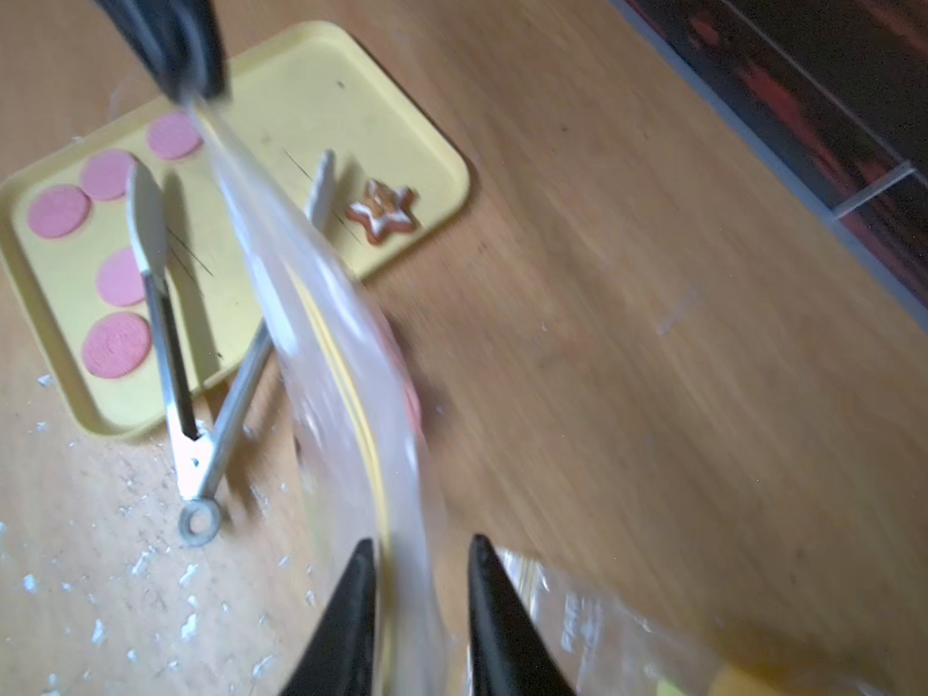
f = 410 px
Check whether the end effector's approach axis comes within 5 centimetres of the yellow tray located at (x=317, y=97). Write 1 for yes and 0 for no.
0

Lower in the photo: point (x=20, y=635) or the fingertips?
In the photo, point (x=20, y=635) appears lower than the fingertips.

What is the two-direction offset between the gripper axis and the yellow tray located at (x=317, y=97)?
Shift 8.4 centimetres to the left and 9.3 centimetres up.

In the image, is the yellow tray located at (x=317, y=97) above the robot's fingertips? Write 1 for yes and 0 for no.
1.

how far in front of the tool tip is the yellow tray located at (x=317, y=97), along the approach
About 32.8 centimetres, forward only.

